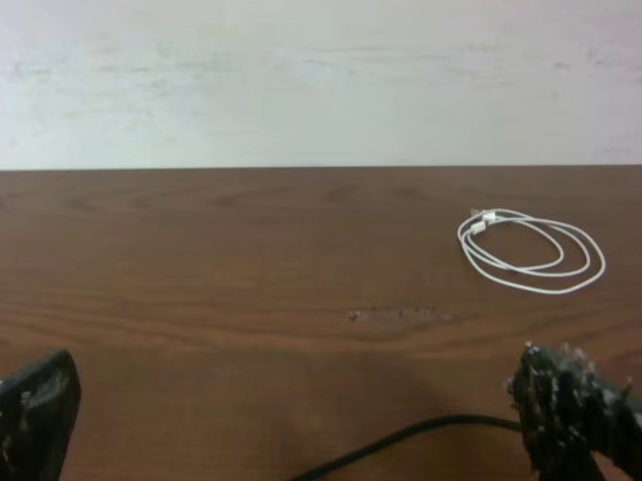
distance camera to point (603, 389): 3.0 inches
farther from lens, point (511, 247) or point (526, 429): point (511, 247)
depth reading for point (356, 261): 16.8 inches
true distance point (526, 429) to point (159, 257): 15.7 inches
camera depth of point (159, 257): 17.0 inches
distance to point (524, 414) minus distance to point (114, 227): -15.2 inches
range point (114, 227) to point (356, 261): 10.9 inches
